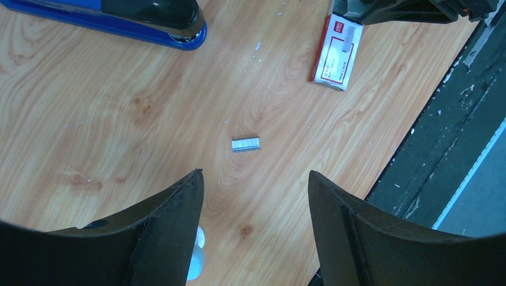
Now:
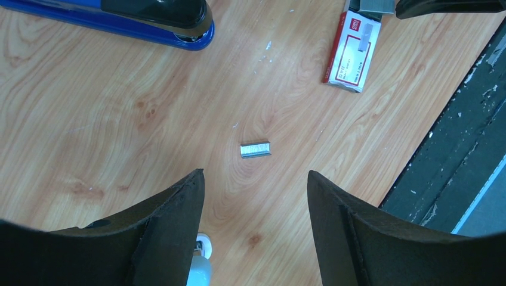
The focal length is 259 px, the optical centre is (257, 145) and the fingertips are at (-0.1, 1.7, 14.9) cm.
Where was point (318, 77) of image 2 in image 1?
[305, 76]
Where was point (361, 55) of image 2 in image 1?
[345, 55]
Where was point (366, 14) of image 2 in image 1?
[349, 17]
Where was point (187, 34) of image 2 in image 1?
[181, 35]
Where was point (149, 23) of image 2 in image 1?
[146, 24]
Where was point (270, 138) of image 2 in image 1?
[260, 133]
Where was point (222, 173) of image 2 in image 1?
[214, 167]
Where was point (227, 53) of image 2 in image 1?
[219, 53]
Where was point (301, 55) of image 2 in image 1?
[289, 55]
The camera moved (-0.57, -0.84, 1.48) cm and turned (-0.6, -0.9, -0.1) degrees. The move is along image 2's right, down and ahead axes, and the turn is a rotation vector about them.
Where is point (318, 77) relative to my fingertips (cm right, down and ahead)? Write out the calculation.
Match in image 1: (305, 76)
Lens distortion: small
Corrected for the turn = (305, 76) rotated by (0.6, 0.9, 0.1) degrees = (309, 73)
Shift in x = 309 - 318 = -9 px, too small to triangulate
Depth by eye ~ 25.4 cm
Right of the camera = (x - centre x) * depth / focal length = (318 - 257) * 25.4 / 259 = 6.0 cm
Down from the camera = (y - centre y) * depth / focal length = (77 - 145) * 25.4 / 259 = -6.7 cm
Offset = (right, down, depth) - fingertips = (6.0, -6.7, 25.4) - (-0.1, 1.7, 14.9) = (6.1, -8.4, 10.5) cm
Is that point where the fingertips would close? no
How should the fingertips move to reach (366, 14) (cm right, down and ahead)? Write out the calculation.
Match in image 1: (349, 17)
Lens distortion: small
Corrected for the turn = (349, 17) rotated by (0.6, 0.9, 0.1) degrees = (354, 13)
Shift in x = 354 - 366 = -12 px
Pixels from centre = 354 - 257 = 97 px
Depth = (focal length * move right - pixels from centre * move ahead) / shift = (259 * (-0.57) - 97 * 1.48) / (-12) = (-147.63 - 143.56) / (-12) = -291.19 / (-12) = 24.3 cm
Right of the camera ~ 10.3 cm
Down from the camera ~ -12.5 cm
Offset = (right, down, depth) - fingertips = (10.3, -12.5, 24.3) - (-0.1, 1.7, 14.9) = (10.4, -14.2, 9.4) cm
Is that point where the fingertips would close? no
